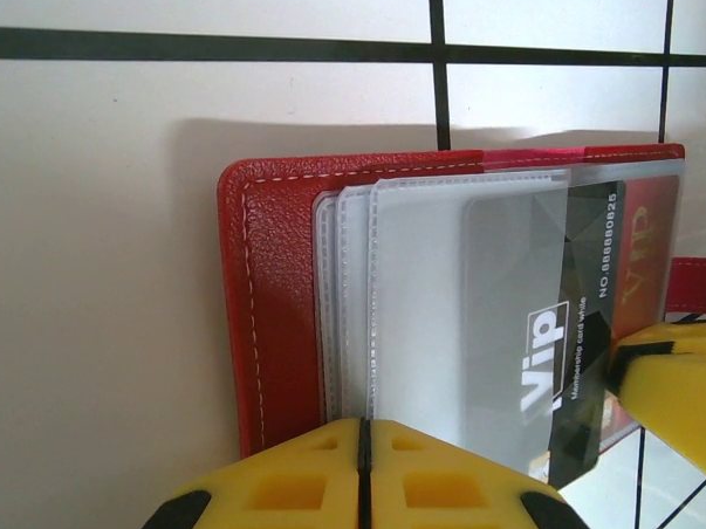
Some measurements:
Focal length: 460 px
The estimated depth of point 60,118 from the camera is 66 mm.
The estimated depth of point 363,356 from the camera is 88 mm.
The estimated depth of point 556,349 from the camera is 120 mm.
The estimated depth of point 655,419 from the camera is 119 mm.
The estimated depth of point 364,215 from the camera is 82 mm.
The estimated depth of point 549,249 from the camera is 112 mm.
